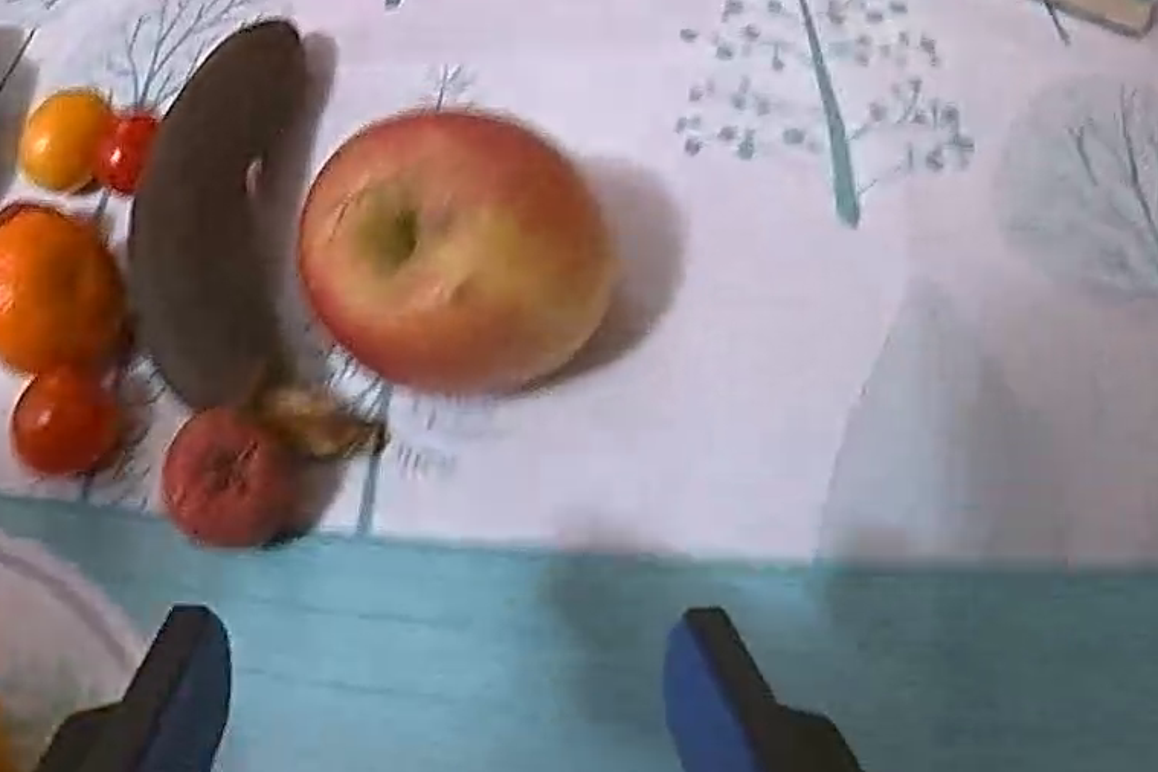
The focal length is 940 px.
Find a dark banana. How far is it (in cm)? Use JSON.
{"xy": [215, 234], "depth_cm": 23.4}
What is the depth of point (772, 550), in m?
0.190
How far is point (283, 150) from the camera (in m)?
0.281
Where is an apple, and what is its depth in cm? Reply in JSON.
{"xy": [455, 249], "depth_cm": 18.1}
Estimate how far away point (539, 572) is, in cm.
20.1
